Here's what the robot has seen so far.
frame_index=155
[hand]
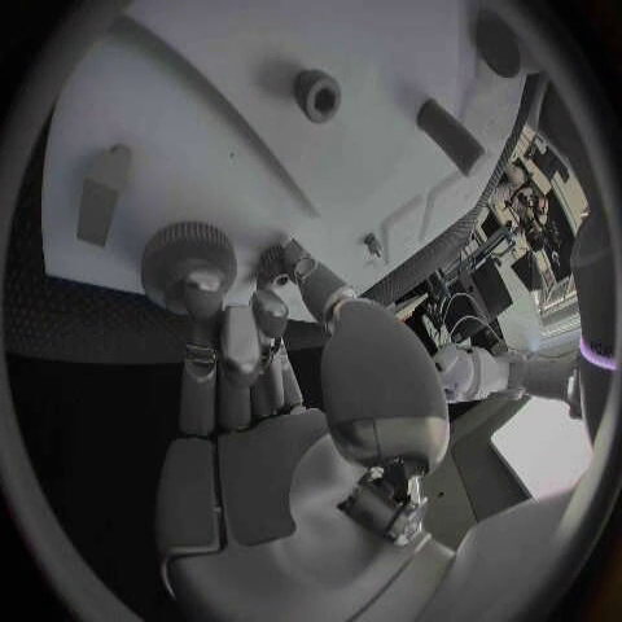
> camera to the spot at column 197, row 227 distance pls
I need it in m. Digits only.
0.078
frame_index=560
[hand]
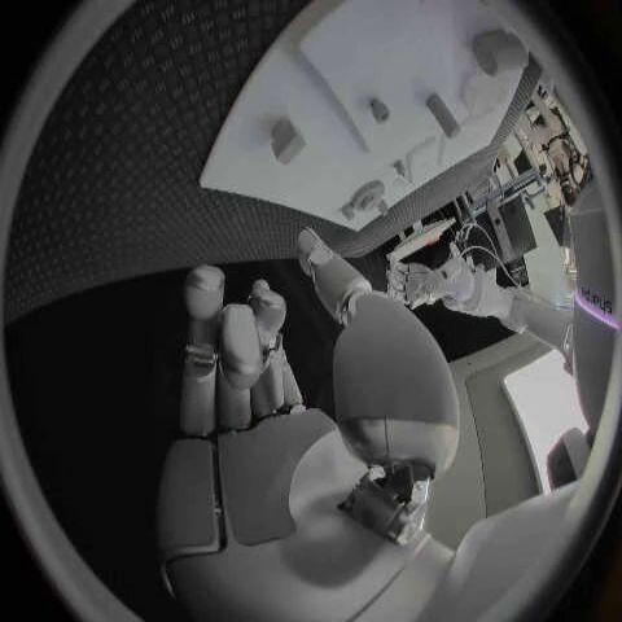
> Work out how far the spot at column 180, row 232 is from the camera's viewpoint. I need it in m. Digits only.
0.152
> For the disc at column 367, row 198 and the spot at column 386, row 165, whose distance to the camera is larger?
disc at column 367, row 198
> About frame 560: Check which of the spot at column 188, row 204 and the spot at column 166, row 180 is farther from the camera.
spot at column 188, row 204
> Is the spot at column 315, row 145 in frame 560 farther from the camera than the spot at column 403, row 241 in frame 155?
no
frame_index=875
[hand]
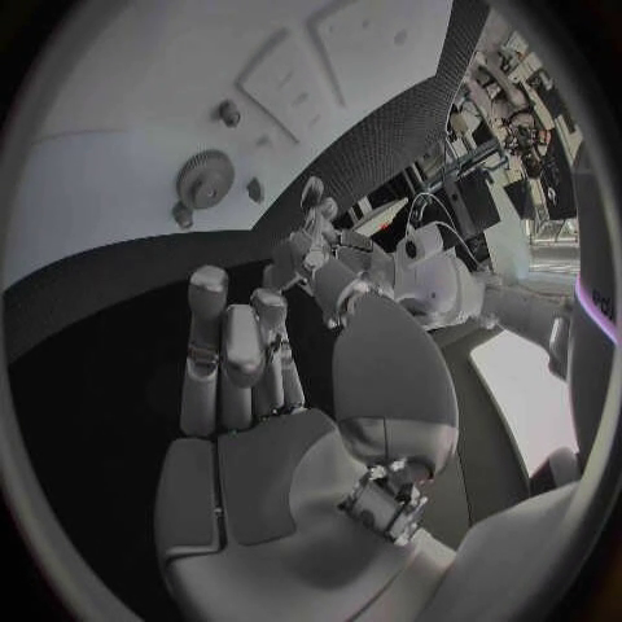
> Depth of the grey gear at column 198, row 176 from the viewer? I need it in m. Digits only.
0.125
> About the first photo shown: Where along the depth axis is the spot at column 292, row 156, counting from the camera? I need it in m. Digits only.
0.065
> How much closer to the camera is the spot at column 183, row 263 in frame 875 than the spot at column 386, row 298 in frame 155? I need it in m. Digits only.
0.260
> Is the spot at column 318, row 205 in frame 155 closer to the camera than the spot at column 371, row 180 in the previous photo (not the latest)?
yes
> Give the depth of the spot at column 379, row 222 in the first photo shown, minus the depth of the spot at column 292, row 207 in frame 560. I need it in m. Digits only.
-0.069
